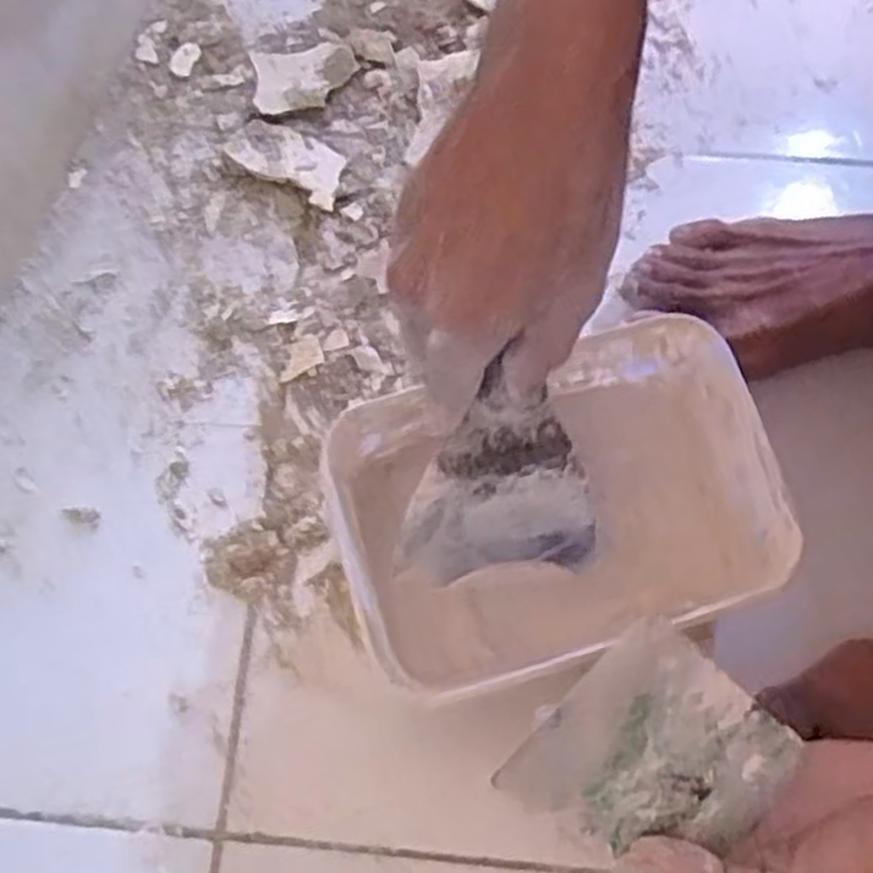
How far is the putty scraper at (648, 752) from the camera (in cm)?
30.8
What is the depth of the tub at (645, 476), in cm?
42.5
